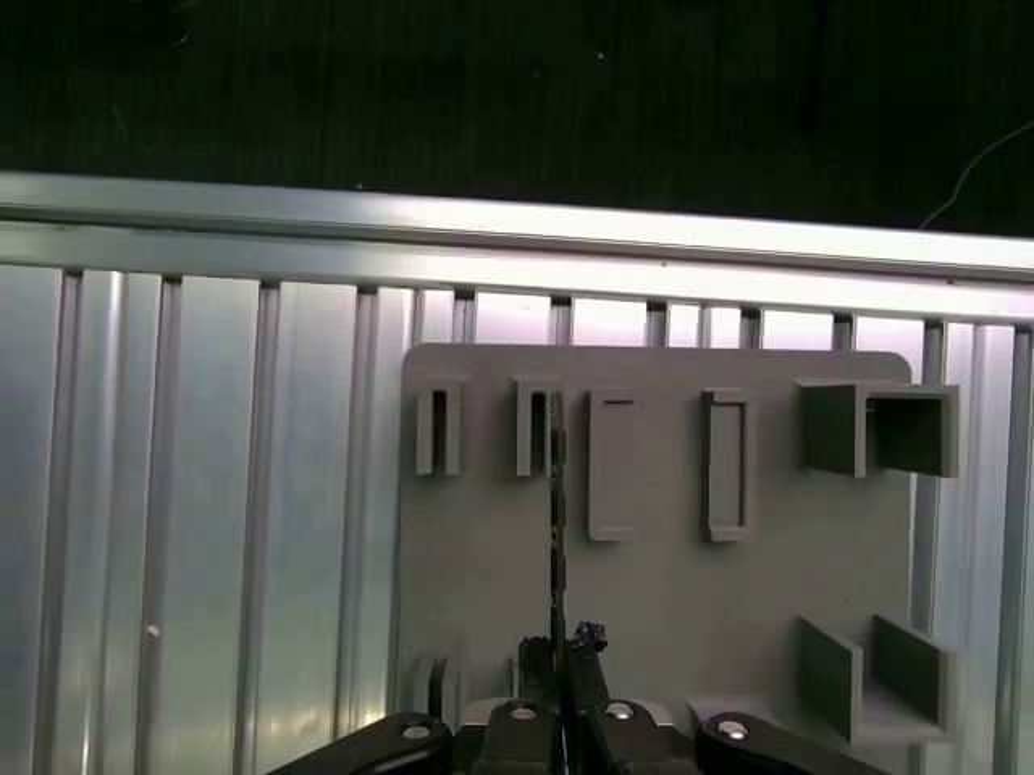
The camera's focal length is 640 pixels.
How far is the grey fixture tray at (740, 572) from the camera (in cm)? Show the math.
Real size: about 20.8 cm
Edge pixels: (399, 537), (908, 550)
Apparent size = sqrt((908 - 399)^2 + (550 - 537)^2) = 509 px
Depth = focal length * real size / apparent size = 640 * 20.8 / 509 = 26.2 cm
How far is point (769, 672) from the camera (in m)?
0.259
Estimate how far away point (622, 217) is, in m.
0.262
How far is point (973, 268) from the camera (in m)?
0.269
